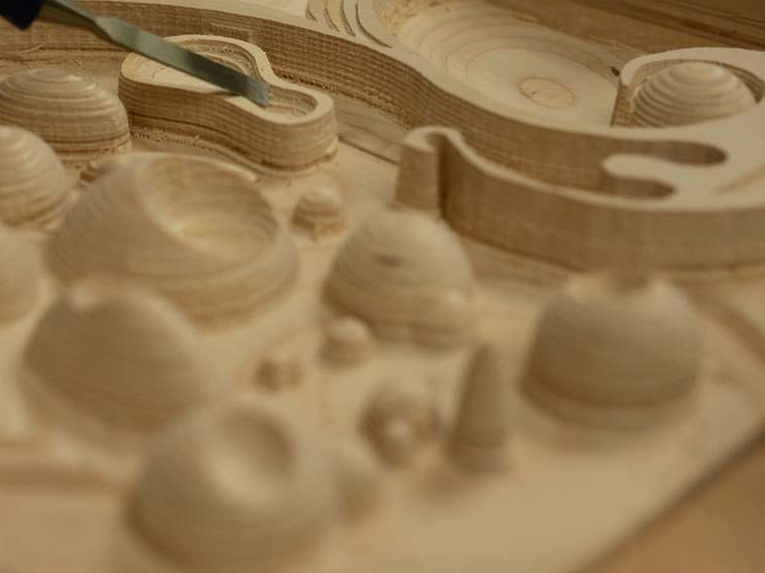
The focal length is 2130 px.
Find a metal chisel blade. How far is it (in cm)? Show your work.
Location: (184, 59)
Endpoints: (96, 21), (267, 96)
Span in the image = sqrt((267 - 96)**2 + (96 - 21)**2) = 187 px
True span ~ 9.4 cm
Depth = focal length * true span / span in the image = 2130 * 9.4 / 187 = 107.1 cm
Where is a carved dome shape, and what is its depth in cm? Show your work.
Location: (179, 237)
Endpoints: (66, 215), (296, 261)
Span in the image = sqrt((296 - 66)**2 + (261 - 215)**2) = 235 px
True span ~ 10.3 cm
Depth = focal length * true span / span in the image = 2130 * 10.3 / 235 = 93.4 cm
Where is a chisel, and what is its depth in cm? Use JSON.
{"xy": [59, 8], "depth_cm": 102.2}
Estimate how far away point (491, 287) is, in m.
0.96
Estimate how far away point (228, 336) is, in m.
0.92
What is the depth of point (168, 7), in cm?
119.2
